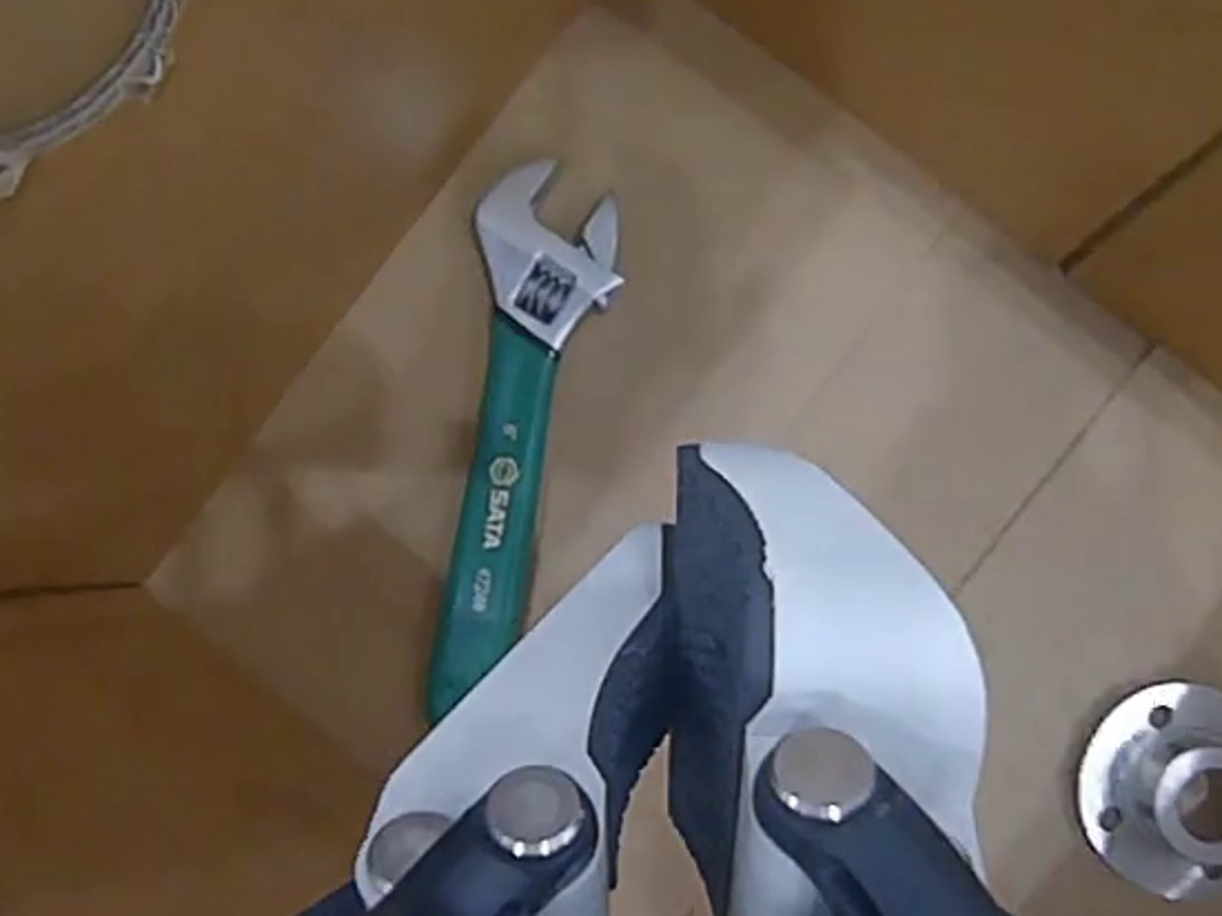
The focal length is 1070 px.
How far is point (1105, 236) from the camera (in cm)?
24.8
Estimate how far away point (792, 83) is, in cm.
28.5
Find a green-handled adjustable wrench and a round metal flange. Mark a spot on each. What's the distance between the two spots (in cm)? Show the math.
Green-handled adjustable wrench: at (546, 280), depth ≈ 28.0 cm
Round metal flange: at (1187, 768), depth ≈ 25.7 cm
Gap in the image plane ≈ 20.4 cm
Depth gap = 28.0 - 25.7 = 2.3 cm
Total distance = sqrt(gap in the image plane^2 + depth gap^2) = sqrt(20.4^2 + 2.3^2) = 20.5 cm
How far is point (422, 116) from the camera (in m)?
0.251
